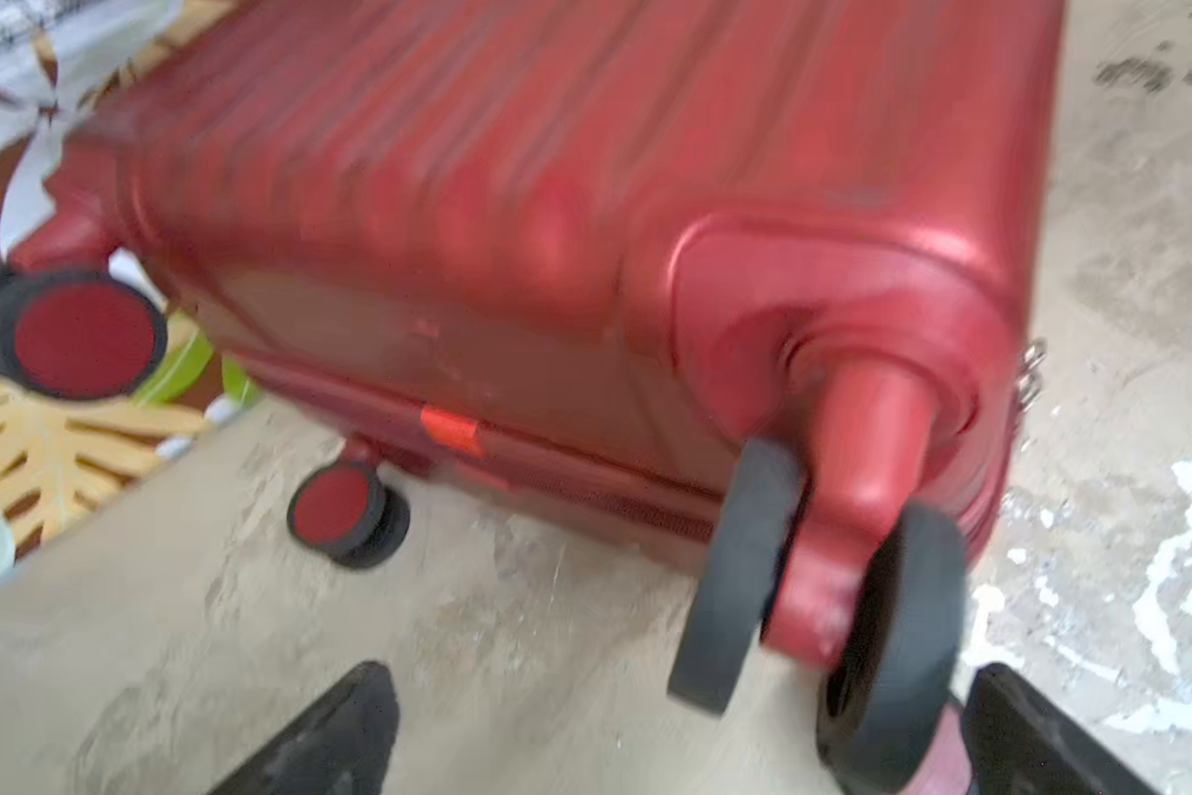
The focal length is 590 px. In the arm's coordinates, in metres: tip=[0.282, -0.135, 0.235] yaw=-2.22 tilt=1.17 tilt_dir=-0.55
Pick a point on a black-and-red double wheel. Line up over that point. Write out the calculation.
Black-and-red double wheel: at (890, 639)
Where the gripper would land: (704, 724)
Error right in the image ≈ 0.035 m
Error up in the image ≈ 0.007 m
Image right, in the arm's axes = (cos(yaw), sin(yaw)) = (cos(-2.22), sin(-2.22)) = (-0.605, -0.797)
Image up, in the arm's axes = (-sin(yaw), cos(yaw)) = (0.797, -0.605)
Move = error right × image right + error up × image up = 0.035 × (-0.605, -0.797) + 0.007 × (0.797, -0.605) = (-0.016, -0.032) m
New position = tip + move = (0.282, -0.135) + (-0.016, -0.032) = (0.266, -0.167) m
Length of the move = √((-0.016)² + (-0.032)²) = 0.036 m
Lined up already (within 0.02 m)? 0.036 ≥ 0.02, so no
